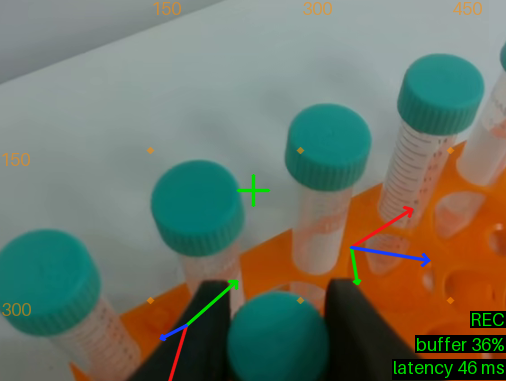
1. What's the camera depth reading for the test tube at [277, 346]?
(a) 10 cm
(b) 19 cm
(a)
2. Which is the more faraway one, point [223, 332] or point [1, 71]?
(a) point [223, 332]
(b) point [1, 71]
(b)
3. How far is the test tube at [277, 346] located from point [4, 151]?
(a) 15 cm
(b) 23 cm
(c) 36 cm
(b)
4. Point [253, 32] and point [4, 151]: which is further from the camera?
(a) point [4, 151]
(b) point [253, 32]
(b)
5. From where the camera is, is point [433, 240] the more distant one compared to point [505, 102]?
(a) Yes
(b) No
(a)
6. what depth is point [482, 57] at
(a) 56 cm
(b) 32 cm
(b)
